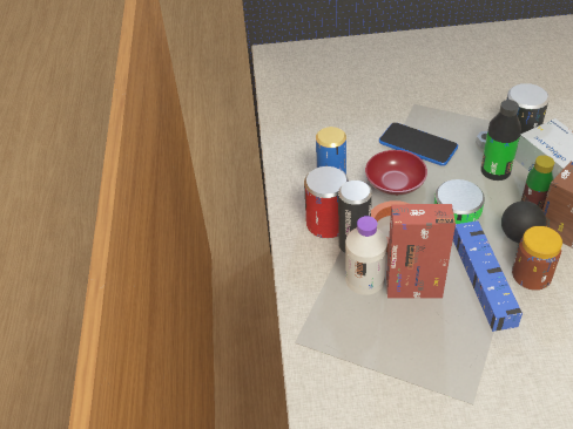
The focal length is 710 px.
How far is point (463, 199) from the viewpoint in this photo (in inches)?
48.57

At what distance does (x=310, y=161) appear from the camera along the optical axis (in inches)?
54.17

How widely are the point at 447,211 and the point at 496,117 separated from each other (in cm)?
30.1

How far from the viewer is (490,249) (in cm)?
115.2

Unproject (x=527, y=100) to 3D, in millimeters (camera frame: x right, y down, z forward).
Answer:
(440, -209, 1291)

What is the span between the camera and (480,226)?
46.69 inches

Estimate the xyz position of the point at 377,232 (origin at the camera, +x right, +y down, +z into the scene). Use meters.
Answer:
(0.139, 0.028, 1.084)

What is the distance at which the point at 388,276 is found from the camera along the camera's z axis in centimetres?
112.5

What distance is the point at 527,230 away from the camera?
110.3 centimetres

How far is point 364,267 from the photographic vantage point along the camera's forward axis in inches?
43.29

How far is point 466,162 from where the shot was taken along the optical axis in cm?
134.8

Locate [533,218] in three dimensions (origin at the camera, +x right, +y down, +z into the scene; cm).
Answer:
(40.1, 0.7, 115.4)

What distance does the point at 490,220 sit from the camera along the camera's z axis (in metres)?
1.244

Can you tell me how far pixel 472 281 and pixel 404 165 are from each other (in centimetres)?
28.8
